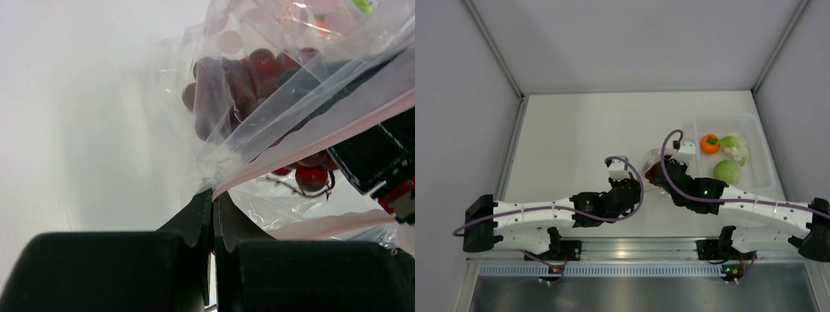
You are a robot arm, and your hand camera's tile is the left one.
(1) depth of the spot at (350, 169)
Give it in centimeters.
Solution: About 11.5 cm
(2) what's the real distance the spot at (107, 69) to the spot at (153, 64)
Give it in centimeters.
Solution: About 5.9 cm
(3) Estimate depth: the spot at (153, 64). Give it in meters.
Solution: About 0.330 m
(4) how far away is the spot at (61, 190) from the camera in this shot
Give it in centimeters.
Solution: About 25.7 cm
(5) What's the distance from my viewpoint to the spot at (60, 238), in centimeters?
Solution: About 3.4 cm
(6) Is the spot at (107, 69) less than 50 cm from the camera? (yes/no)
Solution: Yes
